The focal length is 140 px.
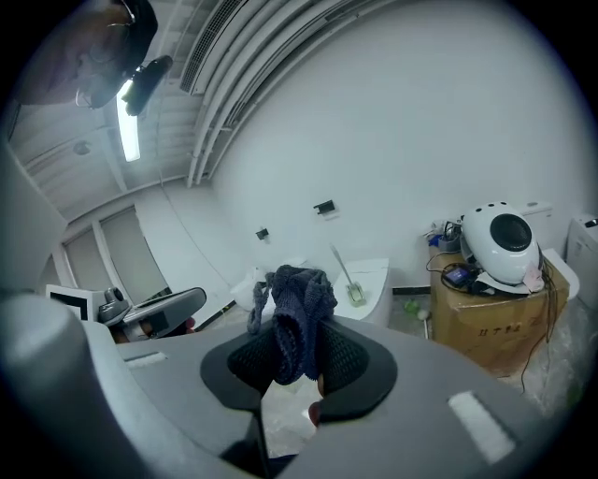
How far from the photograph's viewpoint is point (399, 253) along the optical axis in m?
1.08

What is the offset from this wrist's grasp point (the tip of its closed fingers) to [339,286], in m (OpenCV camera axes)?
(0.322, 0.283, 0.936)

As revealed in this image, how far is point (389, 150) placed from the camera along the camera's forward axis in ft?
2.67

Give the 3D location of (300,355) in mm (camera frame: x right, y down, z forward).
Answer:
(1, 74, 79)

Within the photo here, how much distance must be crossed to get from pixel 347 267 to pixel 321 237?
1.451 feet

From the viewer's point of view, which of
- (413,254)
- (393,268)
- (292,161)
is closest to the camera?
(413,254)

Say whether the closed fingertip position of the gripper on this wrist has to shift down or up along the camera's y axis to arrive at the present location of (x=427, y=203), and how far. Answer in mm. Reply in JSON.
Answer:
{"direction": "up", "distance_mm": 345}

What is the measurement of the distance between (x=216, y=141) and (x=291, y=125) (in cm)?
157.6

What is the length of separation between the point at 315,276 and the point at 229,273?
115.64 inches

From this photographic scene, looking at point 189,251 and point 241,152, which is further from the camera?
point 189,251

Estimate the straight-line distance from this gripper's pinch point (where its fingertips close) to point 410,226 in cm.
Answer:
123.8

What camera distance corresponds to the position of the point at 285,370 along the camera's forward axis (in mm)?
76

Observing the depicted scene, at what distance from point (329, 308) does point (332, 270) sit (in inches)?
63.50

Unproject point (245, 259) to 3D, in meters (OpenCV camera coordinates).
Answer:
(-1.157, 0.353, 2.928)

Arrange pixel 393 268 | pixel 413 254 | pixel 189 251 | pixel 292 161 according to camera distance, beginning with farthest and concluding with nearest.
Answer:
pixel 189 251
pixel 292 161
pixel 393 268
pixel 413 254

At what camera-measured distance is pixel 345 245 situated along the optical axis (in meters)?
1.39

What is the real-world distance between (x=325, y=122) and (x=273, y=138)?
635mm

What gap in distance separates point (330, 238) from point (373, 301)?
2.706 ft

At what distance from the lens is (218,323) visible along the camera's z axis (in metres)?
2.12

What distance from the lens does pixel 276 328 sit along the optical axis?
7.9 centimetres

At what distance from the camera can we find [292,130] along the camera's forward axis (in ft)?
3.84

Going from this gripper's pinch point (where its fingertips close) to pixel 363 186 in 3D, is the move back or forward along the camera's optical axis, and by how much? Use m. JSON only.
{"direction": "forward", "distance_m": 0.948}

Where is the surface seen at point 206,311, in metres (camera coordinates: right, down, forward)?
(-1.711, 1.249, 2.185)

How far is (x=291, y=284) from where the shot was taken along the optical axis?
0.10 m

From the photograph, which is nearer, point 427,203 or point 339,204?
point 427,203

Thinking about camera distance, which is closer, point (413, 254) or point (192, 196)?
point (413, 254)

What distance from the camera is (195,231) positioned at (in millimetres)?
2308
